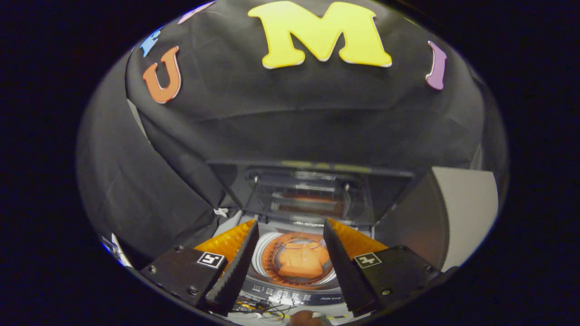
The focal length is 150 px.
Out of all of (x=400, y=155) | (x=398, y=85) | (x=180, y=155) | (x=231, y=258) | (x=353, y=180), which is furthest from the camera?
(x=180, y=155)

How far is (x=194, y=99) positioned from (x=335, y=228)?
0.663 meters

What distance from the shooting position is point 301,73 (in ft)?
1.119

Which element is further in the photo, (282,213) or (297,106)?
(297,106)

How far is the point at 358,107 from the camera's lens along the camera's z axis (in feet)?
1.303

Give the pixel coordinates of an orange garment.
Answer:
[302,258]

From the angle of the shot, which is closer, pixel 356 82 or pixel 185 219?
pixel 356 82

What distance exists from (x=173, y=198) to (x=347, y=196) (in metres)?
1.094

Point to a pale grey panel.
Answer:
[462,213]

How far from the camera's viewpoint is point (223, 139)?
1.971ft

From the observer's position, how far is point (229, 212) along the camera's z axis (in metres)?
1.122

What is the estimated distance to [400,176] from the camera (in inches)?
6.61

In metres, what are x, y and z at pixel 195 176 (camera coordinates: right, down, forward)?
(-0.695, 0.098, 0.856)

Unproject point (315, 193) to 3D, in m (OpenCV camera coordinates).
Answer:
(0.035, 0.054, 0.233)

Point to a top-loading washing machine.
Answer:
(290, 290)

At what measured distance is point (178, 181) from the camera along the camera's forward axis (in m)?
0.762

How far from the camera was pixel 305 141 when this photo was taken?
543mm

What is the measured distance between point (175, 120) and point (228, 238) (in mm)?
780

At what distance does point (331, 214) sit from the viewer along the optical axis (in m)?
0.280

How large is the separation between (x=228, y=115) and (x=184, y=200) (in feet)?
2.758
